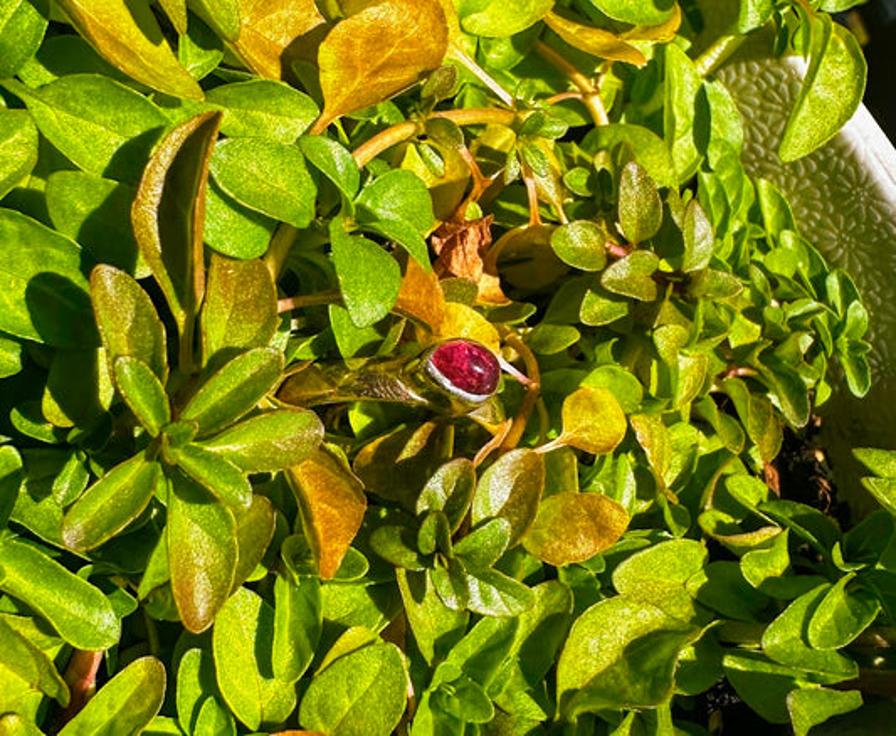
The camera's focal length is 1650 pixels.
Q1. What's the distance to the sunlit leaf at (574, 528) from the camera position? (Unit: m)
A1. 0.198 meters

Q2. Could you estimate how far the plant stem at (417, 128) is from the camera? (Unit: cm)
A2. 20.0 centimeters

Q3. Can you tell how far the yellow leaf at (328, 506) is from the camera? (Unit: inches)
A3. 7.0 inches

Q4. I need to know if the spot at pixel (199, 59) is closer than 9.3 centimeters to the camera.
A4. no

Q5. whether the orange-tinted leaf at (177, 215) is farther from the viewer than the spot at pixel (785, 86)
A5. no

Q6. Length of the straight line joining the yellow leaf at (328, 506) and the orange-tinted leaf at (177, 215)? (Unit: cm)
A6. 3.5 centimeters

